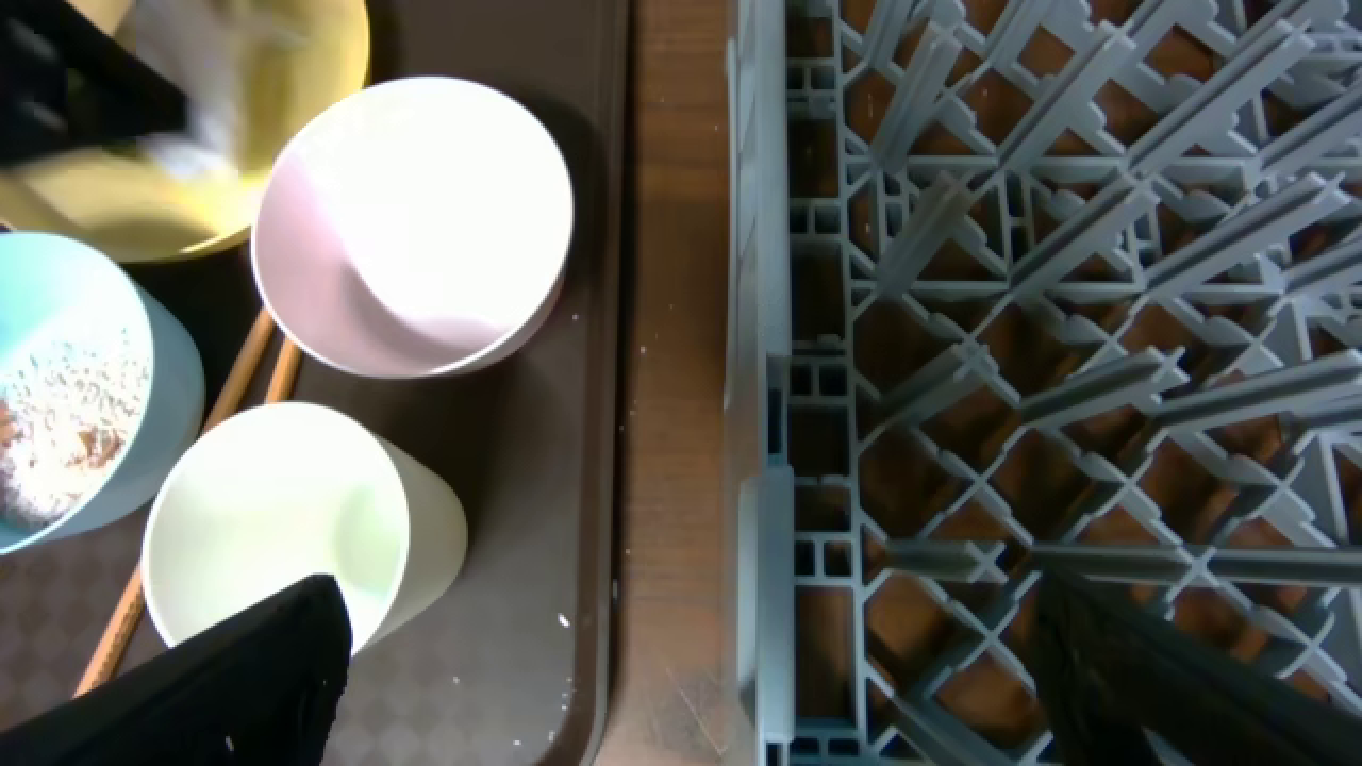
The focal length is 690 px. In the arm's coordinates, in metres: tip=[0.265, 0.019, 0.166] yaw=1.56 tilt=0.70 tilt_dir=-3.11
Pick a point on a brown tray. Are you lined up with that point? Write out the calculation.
Brown tray: pixel (475, 690)
Where the gripper would land if lowered vertically: (692, 592)
Offset right in the image: about -0.081 m
Offset up in the image: about -0.036 m
Image right, in the arm's axes = (cos(yaw), sin(yaw)) = (cos(1.56), sin(1.56)) = (0.011, 1.000)
Image up, in the arm's axes = (-sin(yaw), cos(yaw)) = (-1.000, 0.011)
Move = offset right * image right + offset up * image up = -0.081 * (0.011, 1.000) + (-0.036) * (-1.000, 0.011) = (0.035, -0.081) m
Target = tip + move = (0.265, 0.019) + (0.035, -0.081) = (0.300, -0.062) m
Length of the move = sqrt(0.035^2 + (-0.081)^2) = 0.088 m
Lined up (within 0.02 m)? 0.088 >= 0.02, so no
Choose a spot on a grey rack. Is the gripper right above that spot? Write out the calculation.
Grey rack: pixel (1033, 203)
Where the gripper would land if lowered vertically: (692, 592)
Offset right in the image: about 0.140 m
Offset up in the image: about 0.154 m
Image right, in the arm's axes = (cos(yaw), sin(yaw)) = (cos(1.56), sin(1.56)) = (0.011, 1.000)
Image up, in the arm's axes = (-sin(yaw), cos(yaw)) = (-1.000, 0.011)
Move = offset right * image right + offset up * image up = 0.140 * (0.011, 1.000) + 0.154 * (-1.000, 0.011) = (-0.152, 0.142) m
Target = tip + move = (0.265, 0.019) + (-0.152, 0.142) = (0.113, 0.161) m
Length of the move = sqrt((-0.152)^2 + 0.142^2) = 0.208 m
Lined up (within 0.02 m)? 0.208 >= 0.02, so no
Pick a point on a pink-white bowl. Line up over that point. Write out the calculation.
Pink-white bowl: pixel (413, 224)
Where the gripper would land if lowered vertically: (692, 592)
Offset right in the image: about -0.118 m
Offset up in the image: about 0.149 m
Image right, in the arm's axes = (cos(yaw), sin(yaw)) = (cos(1.56), sin(1.56)) = (0.011, 1.000)
Image up, in the arm's axes = (-sin(yaw), cos(yaw)) = (-1.000, 0.011)
Move = offset right * image right + offset up * image up = -0.118 * (0.011, 1.000) + 0.149 * (-1.000, 0.011) = (-0.150, -0.116) m
Target = tip + move = (0.265, 0.019) + (-0.150, -0.116) = (0.115, -0.097) m
Length of the move = sqrt((-0.150)^2 + (-0.116)^2) = 0.190 m
Lined up to begin with (within 0.02 m)? 0.190 >= 0.02, so no
